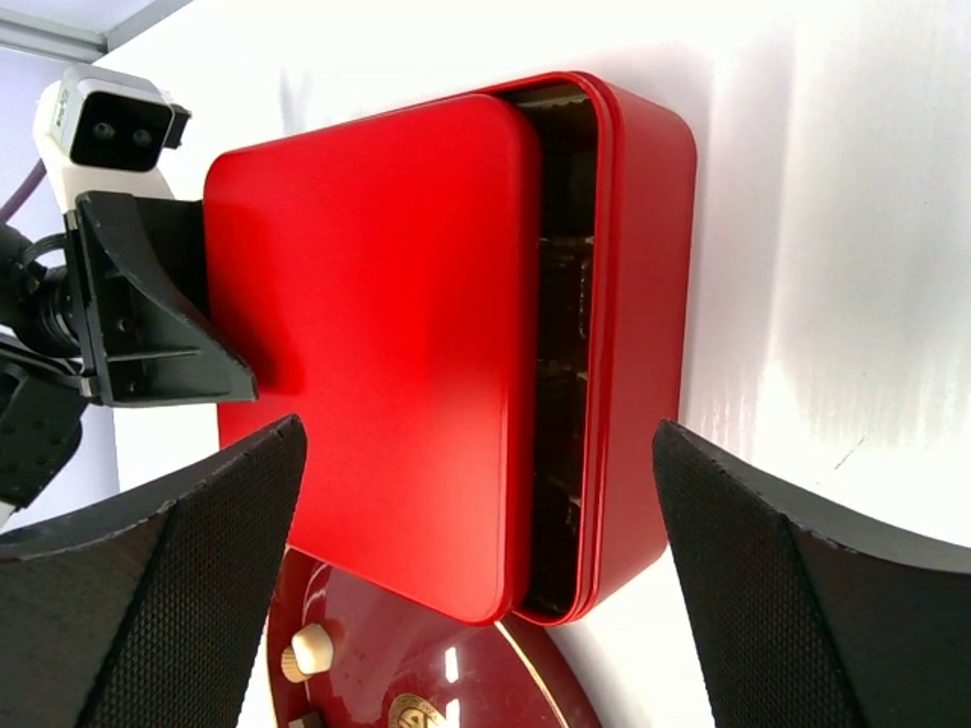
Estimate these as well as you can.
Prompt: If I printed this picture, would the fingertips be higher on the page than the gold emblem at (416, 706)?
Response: Yes.

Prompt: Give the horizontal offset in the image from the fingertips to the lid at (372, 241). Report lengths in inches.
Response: Around 1.5 in left.

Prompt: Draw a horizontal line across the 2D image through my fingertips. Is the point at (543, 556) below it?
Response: Yes.

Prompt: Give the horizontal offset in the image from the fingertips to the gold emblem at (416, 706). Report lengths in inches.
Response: Around 1.6 in left.

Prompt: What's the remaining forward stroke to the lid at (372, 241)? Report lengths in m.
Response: The lid at (372, 241): 0.089 m.

